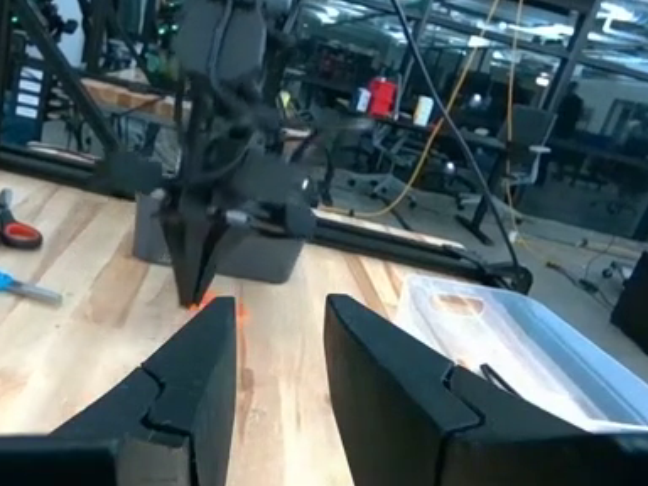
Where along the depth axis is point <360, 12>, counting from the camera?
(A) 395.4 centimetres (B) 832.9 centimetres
A
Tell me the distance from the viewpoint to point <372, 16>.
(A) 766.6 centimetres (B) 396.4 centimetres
B
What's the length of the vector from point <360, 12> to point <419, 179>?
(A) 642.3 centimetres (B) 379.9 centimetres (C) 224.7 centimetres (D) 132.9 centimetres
D
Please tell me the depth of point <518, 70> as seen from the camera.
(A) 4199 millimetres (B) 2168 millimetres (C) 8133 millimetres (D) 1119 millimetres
A
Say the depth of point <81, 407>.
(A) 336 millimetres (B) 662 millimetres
A
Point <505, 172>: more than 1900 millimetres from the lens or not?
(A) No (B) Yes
B
